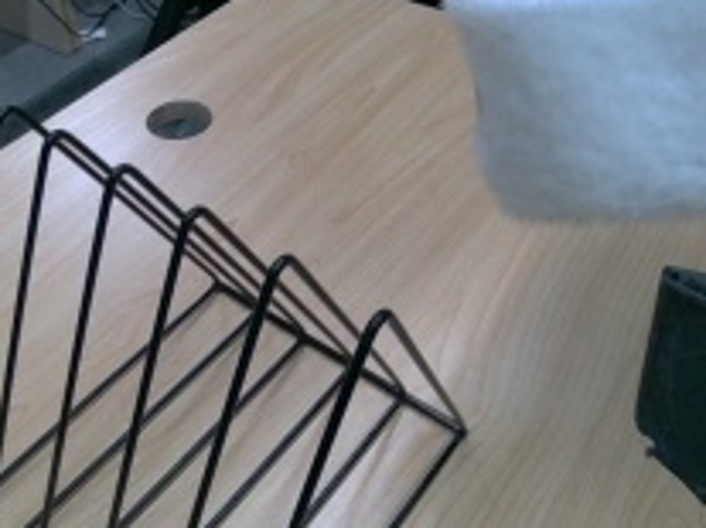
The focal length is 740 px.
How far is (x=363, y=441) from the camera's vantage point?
360 mm

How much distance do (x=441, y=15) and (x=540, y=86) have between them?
47.2 cm

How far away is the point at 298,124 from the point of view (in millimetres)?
538

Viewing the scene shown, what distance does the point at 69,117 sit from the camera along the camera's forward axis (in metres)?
0.532

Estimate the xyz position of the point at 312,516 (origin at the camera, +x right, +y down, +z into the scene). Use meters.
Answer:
(-0.019, 0.112, 0.332)

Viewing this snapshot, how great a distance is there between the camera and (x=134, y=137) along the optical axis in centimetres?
51.8

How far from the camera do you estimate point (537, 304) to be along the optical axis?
431mm

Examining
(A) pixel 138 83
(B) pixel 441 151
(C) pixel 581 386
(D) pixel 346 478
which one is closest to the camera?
(D) pixel 346 478

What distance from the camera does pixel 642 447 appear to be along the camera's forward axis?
37.3cm

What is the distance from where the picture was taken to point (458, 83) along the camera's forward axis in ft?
1.911

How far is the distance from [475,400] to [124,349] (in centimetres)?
18.5

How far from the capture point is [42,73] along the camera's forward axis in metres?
1.609

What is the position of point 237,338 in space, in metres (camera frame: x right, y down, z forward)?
(-0.064, 0.041, 0.401)

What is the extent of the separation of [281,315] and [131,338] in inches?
3.31

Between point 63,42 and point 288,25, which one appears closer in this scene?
point 288,25

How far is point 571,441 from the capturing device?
0.373 m

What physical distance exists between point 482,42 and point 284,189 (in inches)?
11.25

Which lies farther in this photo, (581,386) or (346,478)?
(581,386)

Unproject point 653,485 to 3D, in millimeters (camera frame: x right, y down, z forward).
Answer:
(133, 100, 360)

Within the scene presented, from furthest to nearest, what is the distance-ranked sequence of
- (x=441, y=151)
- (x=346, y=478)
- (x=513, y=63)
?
(x=441, y=151) → (x=346, y=478) → (x=513, y=63)

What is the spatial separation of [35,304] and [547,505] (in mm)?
287

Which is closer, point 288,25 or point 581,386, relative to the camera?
point 581,386

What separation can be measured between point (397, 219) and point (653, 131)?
0.272 metres
